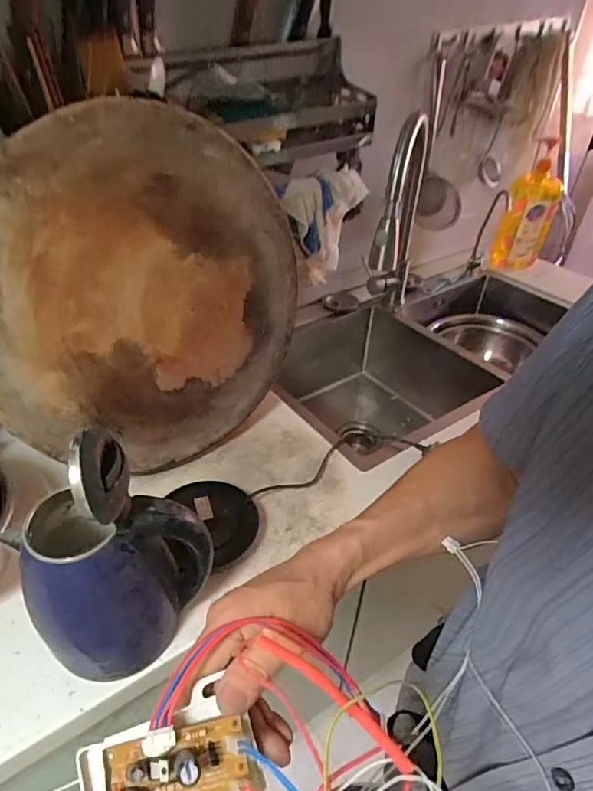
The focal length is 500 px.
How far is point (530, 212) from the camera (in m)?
1.159
